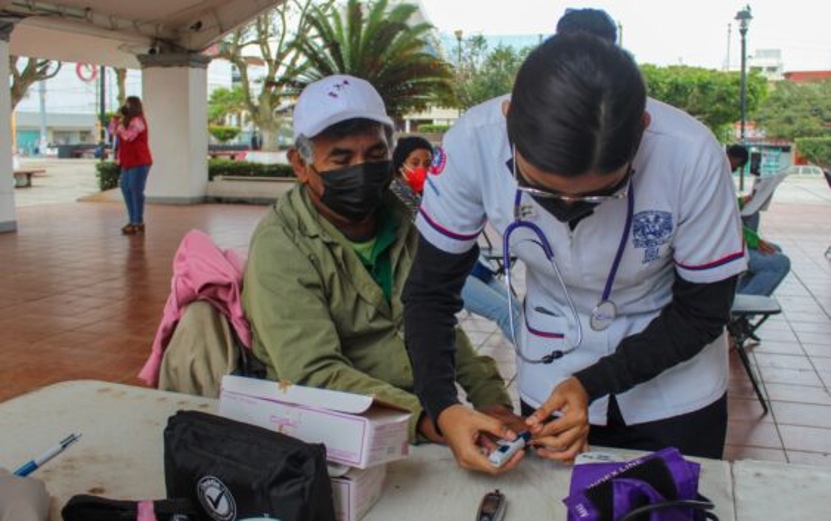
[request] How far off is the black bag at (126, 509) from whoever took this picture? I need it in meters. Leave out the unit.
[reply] 1.45
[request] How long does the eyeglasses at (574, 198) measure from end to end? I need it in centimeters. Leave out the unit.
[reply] 13
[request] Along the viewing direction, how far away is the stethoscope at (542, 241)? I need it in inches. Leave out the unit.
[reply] 67
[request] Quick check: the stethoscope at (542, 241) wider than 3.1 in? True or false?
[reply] true
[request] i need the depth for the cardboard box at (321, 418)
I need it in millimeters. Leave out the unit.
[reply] 1537
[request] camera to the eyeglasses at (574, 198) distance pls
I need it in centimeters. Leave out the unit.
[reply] 152
